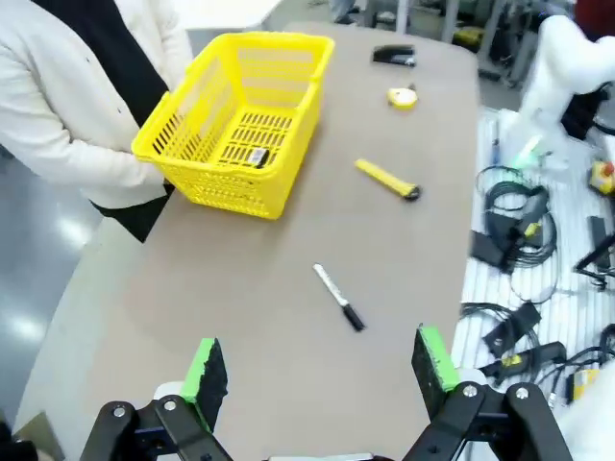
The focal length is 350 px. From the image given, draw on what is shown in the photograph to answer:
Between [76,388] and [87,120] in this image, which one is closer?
[87,120]

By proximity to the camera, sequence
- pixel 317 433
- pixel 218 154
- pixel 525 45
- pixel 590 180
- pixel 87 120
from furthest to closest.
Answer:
pixel 525 45, pixel 590 180, pixel 218 154, pixel 87 120, pixel 317 433

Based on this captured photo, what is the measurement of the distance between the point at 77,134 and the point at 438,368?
27.13 inches

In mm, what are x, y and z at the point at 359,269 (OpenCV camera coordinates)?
(92, 60, 584)

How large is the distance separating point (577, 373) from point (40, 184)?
2.99 meters

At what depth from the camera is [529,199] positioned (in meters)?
0.74

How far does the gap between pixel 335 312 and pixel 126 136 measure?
20.58 inches

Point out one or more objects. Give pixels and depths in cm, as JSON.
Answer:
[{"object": "marker", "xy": [338, 299], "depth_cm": 55.8}]

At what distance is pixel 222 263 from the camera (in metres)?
0.61

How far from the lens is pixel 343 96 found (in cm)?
78.3

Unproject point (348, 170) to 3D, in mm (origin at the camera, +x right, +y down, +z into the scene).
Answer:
(85, -126, 680)

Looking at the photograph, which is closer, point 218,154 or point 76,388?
point 218,154

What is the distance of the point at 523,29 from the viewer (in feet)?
5.76

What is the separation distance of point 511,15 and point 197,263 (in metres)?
2.57

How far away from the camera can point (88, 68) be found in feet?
1.52

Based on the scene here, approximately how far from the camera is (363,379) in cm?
49.8

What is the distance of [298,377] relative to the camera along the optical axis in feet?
1.66

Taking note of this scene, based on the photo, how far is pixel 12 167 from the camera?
2156mm
